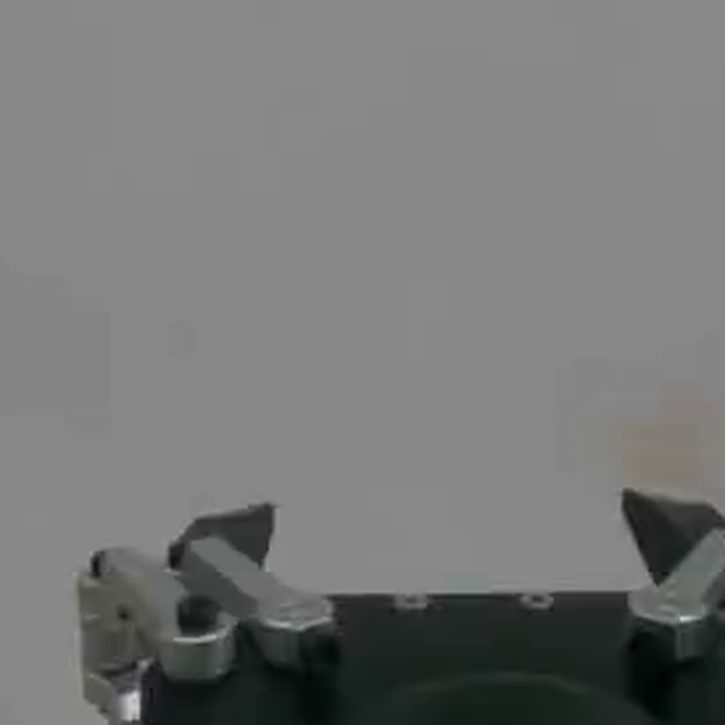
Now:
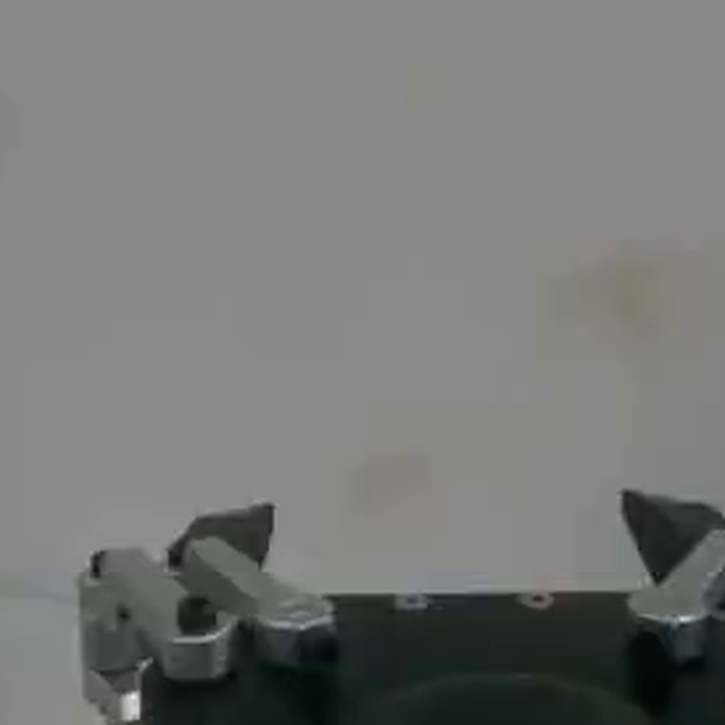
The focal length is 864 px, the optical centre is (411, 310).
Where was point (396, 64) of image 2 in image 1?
[414, 228]
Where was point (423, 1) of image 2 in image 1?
[439, 162]
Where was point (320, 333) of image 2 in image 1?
[342, 513]
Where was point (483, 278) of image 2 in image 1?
[515, 448]
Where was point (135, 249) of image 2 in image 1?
[147, 428]
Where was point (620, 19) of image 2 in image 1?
[647, 172]
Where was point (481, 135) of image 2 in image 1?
[505, 298]
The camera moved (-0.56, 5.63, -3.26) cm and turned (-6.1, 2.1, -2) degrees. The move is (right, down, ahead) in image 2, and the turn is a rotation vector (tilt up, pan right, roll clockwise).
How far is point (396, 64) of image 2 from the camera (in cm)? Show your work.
Same point in image 1: (414, 228)
Lens distortion: small
With the camera's turn undone = (414, 228) rotated by (6.1, -2.1, 2) degrees = (387, 133)
Disparity in y = 133 − 64 = 69 px
Pixels from centre = 133 − 310 = -177 px
Depth = (focal length × move down − pixels from centre × move ahead) / disparity = (864 × 5.63 − (-177) × (-3.26)) / 69 = (4864.32 − 577.02) / 69 = 4287.3 / 69 = 62.1 cm
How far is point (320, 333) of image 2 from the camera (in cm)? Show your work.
Same point in image 1: (342, 513)
Lens distortion: small
With the camera's turn undone = (342, 513) rotated by (6.1, -2.1, 2) degrees = (306, 416)
Disparity in y = 416 − 333 = 83 px
Pixels from centre = 416 − 310 = 106 px
Depth = (focal length × move down − pixels from centre × move ahead) / disparity = (864 × 5.63 − 106 × (-3.26)) / 83 = (4864.32 − (-345.56)) / 83 = 5209.88 / 83 = 62.8 cm
